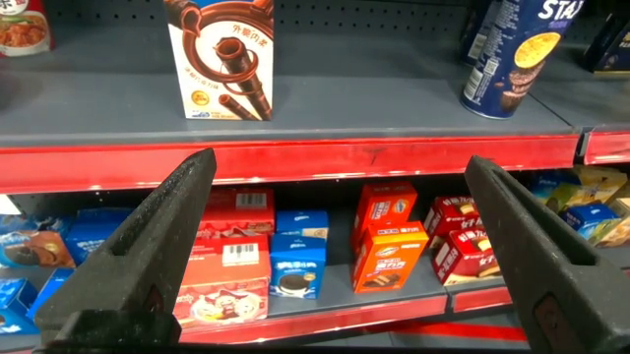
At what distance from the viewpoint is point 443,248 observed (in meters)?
0.680

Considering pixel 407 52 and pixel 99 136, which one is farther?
pixel 407 52

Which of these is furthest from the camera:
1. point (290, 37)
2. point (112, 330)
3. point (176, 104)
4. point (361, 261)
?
point (361, 261)

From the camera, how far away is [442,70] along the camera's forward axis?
472mm

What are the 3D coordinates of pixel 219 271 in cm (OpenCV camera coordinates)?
(-14.7, 13.9, 49.5)

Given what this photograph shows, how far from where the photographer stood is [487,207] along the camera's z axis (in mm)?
113

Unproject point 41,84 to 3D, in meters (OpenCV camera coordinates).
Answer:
(-0.286, -0.103, 0.334)

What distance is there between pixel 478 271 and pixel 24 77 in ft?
2.581

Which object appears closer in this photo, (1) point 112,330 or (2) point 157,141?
(1) point 112,330

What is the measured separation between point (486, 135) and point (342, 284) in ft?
1.430

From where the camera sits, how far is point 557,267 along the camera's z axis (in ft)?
0.258

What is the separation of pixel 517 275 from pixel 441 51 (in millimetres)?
514

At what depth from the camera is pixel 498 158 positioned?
0.351 metres

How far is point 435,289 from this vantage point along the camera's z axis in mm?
673

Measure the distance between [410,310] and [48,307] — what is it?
2.322 feet

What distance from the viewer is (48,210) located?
0.591 meters

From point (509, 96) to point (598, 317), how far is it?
1.194 ft

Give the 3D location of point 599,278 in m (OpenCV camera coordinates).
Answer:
(0.067, 0.023, 0.075)

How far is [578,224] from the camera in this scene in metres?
0.698

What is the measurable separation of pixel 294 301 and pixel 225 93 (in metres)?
0.451

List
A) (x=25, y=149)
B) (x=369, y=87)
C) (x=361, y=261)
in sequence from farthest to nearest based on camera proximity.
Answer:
(x=361, y=261) > (x=369, y=87) > (x=25, y=149)

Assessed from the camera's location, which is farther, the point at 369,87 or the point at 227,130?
the point at 369,87

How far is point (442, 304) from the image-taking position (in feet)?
2.256
